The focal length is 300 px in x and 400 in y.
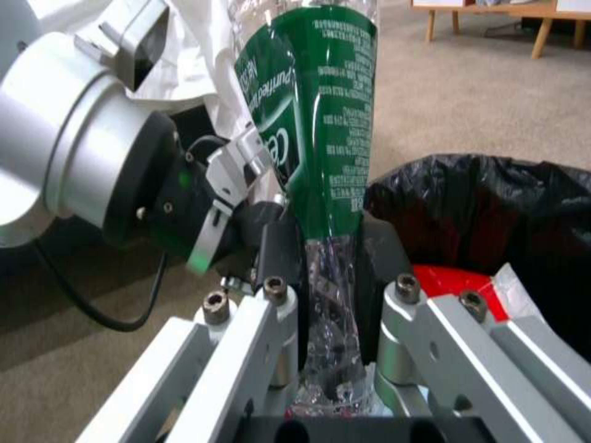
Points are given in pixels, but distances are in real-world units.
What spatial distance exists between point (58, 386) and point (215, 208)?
0.749 meters

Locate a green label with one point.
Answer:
(321, 123)

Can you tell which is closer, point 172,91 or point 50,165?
point 50,165

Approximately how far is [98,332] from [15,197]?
2.392 ft

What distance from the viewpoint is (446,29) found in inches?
80.48

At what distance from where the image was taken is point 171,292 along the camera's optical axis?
2.555 ft

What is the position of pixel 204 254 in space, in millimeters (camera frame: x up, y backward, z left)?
(-14, -182, 55)

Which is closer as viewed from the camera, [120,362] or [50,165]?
[50,165]

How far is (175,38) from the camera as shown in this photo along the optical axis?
547mm

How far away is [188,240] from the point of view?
179mm

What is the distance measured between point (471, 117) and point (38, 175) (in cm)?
124.7

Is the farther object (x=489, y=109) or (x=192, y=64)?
(x=489, y=109)

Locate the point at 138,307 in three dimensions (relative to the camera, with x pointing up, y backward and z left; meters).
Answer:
(-0.157, -0.754, 0.393)

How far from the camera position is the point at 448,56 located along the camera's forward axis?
5.369ft

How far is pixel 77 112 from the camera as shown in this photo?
14.9cm

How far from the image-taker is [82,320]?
795mm

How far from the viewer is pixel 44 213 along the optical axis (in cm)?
16.0

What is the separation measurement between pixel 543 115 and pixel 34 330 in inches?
64.13
